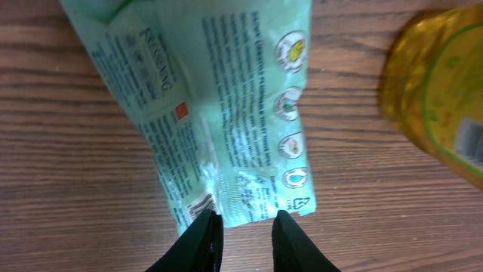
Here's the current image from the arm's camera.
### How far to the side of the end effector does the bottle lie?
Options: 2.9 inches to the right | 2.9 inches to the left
2.9 inches to the right

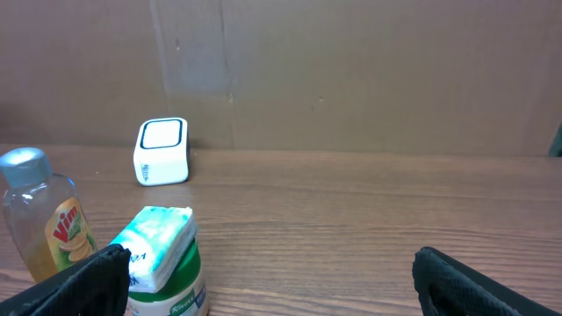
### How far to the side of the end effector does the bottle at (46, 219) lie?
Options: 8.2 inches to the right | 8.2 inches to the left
8.2 inches to the left

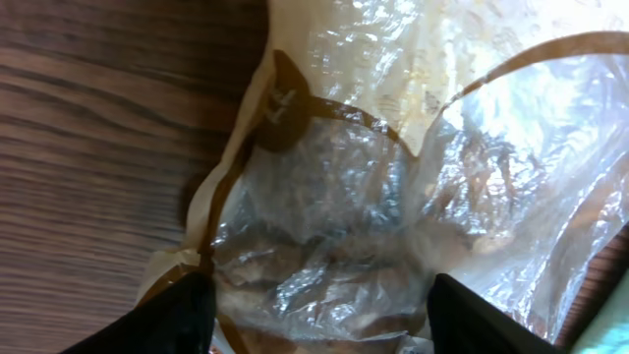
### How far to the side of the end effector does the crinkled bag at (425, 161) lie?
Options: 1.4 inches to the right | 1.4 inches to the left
1.4 inches to the right

